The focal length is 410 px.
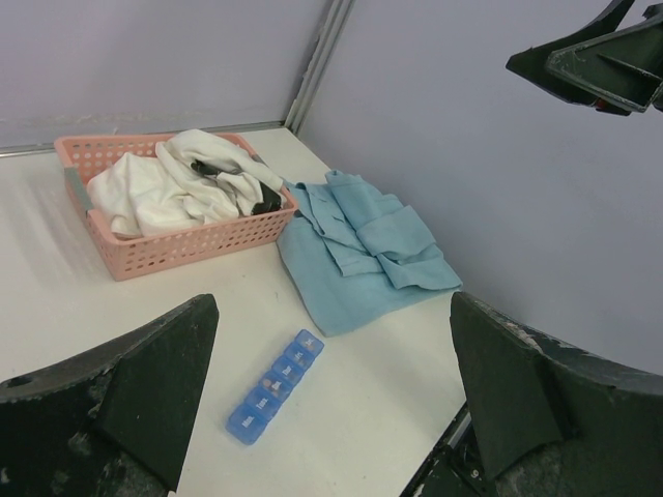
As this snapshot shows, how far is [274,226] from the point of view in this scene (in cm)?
64.8

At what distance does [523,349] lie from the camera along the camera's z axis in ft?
0.296

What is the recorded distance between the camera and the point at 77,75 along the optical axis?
23.86 inches

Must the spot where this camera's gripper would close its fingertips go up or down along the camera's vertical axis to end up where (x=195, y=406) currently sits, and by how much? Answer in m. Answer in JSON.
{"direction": "down", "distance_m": 0.030}

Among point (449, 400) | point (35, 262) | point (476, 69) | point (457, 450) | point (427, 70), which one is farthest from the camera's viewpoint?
point (427, 70)

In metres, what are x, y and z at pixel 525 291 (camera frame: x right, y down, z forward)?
(0.375, 0.087, 0.804)

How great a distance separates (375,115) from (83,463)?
900 mm

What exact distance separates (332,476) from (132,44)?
2.259 ft

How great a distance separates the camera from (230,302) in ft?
1.874

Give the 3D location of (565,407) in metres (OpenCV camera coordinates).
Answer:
(0.042, 0.029, 0.073)

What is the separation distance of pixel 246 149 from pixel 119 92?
0.745 feet

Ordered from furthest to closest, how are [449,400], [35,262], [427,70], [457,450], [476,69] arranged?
[427,70] → [476,69] → [449,400] → [457,450] → [35,262]

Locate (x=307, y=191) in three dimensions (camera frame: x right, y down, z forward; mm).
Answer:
(-58, -108, 769)

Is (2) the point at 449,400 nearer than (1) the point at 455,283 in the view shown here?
Yes

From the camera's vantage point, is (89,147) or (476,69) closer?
(89,147)

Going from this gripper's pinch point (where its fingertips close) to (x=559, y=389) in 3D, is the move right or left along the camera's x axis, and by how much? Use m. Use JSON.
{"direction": "right", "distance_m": 0.044}

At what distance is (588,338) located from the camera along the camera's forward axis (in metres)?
0.754

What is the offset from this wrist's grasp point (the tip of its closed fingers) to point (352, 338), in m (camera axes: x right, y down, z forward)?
(0.025, 0.120, 0.474)

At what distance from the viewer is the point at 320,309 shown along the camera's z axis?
2.026 ft

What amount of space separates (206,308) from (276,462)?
1.261ft

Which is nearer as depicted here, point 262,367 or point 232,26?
point 262,367

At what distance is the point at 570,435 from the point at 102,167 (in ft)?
2.190

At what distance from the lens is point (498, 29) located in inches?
27.37

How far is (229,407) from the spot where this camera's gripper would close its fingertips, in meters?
0.383

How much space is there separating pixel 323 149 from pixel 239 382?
0.669m

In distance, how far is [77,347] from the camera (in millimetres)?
444

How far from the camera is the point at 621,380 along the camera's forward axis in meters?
0.068
